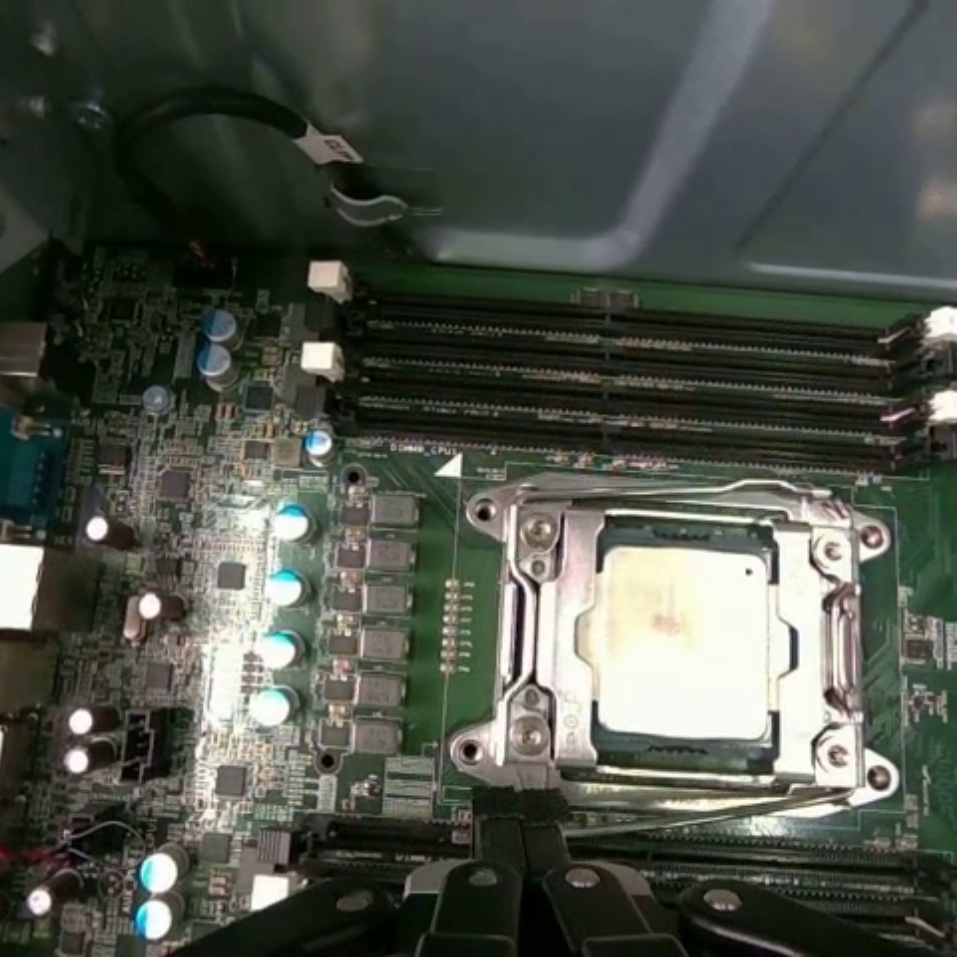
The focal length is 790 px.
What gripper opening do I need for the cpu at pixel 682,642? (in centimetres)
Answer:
4.3 cm.
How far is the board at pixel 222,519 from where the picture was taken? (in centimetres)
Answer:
18.8 cm.
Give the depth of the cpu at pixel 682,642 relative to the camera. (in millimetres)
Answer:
178 mm.
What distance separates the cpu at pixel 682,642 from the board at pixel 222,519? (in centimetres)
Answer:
11.1 cm.
